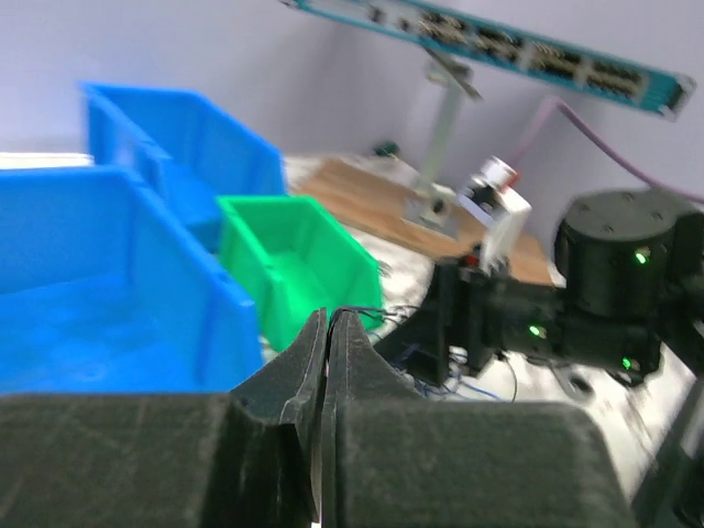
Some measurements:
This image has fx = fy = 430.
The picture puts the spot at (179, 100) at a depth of 58.8 centimetres.
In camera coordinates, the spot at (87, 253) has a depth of 38.6 centimetres.
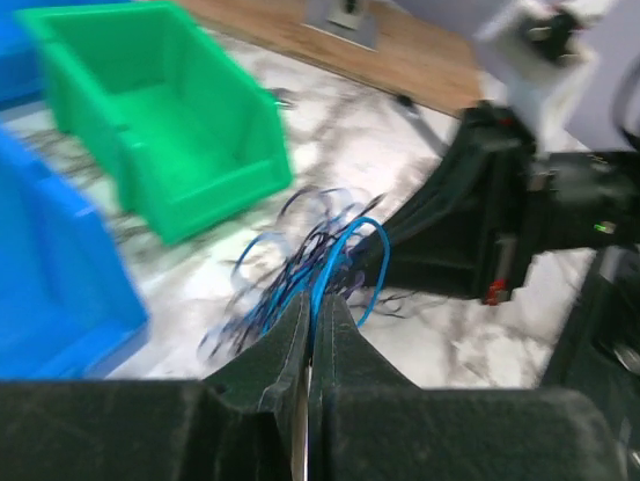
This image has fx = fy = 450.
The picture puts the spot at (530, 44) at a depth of 19.6 centimetres.
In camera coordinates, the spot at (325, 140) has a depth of 47.1 centimetres.
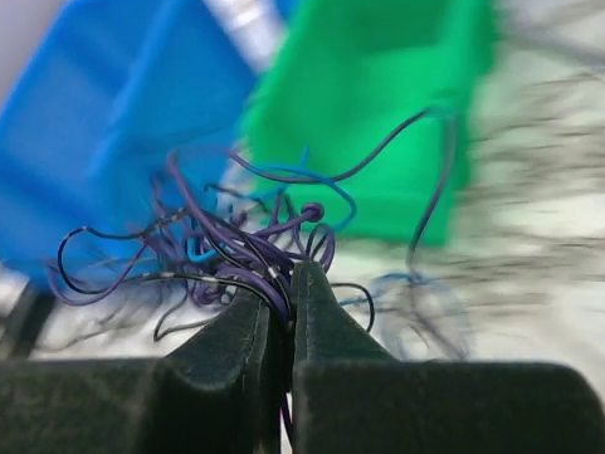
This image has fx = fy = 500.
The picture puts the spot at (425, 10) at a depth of 33.3 centimetres.
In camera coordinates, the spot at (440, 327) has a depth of 26.3 centimetres.
